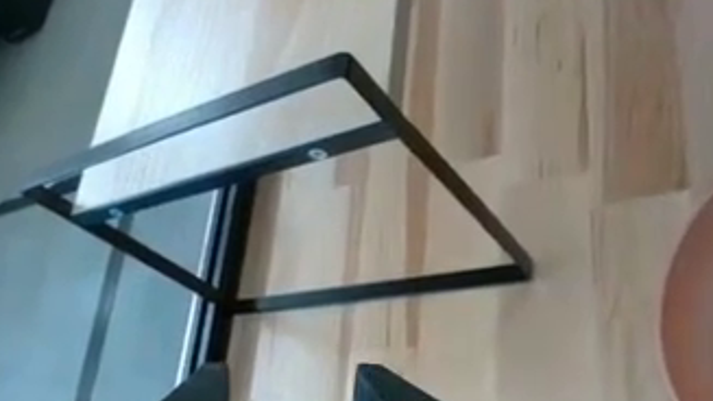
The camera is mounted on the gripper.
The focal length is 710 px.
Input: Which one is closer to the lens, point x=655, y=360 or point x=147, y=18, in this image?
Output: point x=655, y=360
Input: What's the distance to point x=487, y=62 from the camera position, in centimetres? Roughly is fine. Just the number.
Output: 47
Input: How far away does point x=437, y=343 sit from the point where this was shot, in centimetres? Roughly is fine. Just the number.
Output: 39
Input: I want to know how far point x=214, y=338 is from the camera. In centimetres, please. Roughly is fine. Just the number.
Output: 46
